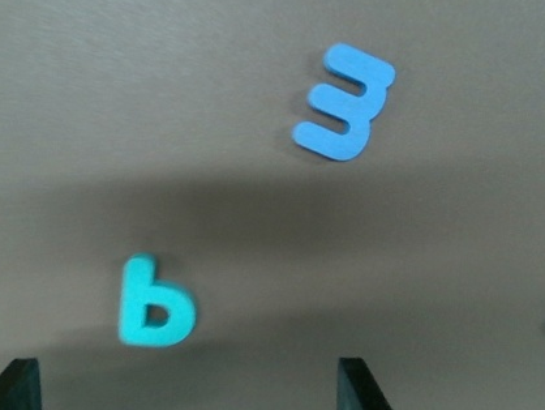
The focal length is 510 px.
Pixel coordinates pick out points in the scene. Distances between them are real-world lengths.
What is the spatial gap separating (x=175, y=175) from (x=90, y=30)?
0.185ft

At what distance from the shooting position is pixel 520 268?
7.85 inches

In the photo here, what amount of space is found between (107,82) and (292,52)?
6.4 centimetres

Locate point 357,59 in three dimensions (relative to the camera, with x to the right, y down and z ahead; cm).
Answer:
(2.8, -4.9, 17.0)

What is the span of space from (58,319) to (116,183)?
2.12 inches

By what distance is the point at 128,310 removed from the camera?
0.566ft

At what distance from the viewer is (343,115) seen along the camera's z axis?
0.173m

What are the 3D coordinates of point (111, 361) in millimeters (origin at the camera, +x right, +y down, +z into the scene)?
(-59, 57, 182)

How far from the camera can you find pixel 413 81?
0.180m

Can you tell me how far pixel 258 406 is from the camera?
19.4 centimetres

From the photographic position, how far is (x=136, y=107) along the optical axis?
0.167 metres

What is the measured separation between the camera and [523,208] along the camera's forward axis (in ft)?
0.640

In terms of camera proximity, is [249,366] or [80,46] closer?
[80,46]

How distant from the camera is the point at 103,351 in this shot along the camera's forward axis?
0.181 m

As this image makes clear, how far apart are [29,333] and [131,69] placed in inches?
3.96

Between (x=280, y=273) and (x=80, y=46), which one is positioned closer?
(x=80, y=46)

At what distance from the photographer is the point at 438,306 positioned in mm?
197

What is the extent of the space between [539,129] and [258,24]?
0.355 feet

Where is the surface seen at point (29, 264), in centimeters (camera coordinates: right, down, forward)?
(-8.6, 2.1, 17.1)

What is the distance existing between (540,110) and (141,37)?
0.144 m

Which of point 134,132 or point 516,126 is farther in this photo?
point 516,126
